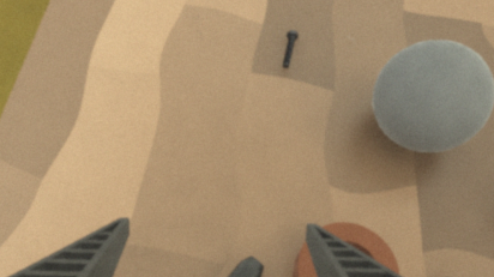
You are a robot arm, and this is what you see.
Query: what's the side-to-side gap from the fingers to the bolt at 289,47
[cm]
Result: right: 5.0 cm
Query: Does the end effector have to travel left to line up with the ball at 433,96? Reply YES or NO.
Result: NO
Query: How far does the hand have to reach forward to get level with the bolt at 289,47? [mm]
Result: 182 mm
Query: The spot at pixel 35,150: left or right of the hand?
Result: left
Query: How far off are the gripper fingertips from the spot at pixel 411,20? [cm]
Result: 26.7 cm
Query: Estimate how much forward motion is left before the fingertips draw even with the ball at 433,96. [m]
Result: 0.089 m
